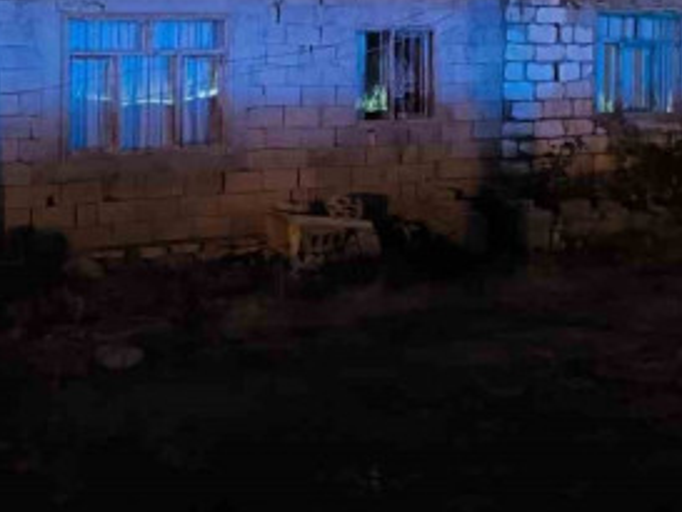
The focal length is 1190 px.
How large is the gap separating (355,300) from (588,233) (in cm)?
367

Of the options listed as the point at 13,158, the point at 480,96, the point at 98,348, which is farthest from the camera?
the point at 480,96

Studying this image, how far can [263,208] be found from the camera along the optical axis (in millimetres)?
12578

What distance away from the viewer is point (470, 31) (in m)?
13.7

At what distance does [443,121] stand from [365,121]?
977mm

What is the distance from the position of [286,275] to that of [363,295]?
935 mm

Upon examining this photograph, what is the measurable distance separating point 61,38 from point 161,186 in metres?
1.80

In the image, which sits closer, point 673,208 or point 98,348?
point 98,348

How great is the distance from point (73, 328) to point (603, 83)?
814cm

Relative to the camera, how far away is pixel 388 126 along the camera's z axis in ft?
43.5

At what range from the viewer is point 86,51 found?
11.4m

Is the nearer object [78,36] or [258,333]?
[258,333]

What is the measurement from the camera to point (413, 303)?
34.8 feet

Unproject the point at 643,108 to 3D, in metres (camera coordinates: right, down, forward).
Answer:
(3.85, -1.89, 15.28)

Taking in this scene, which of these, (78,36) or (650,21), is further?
(650,21)

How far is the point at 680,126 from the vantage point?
15405mm

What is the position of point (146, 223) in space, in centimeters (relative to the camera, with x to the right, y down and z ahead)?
(-197, -33, 1192)

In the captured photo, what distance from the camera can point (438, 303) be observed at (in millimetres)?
10618

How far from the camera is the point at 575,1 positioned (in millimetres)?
14310

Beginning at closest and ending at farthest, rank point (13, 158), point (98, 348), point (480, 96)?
point (98, 348), point (13, 158), point (480, 96)

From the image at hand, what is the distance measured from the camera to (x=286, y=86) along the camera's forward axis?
12.5 meters

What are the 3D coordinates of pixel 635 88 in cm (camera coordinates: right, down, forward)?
(374, -213, 1518)

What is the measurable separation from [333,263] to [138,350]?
3.25m
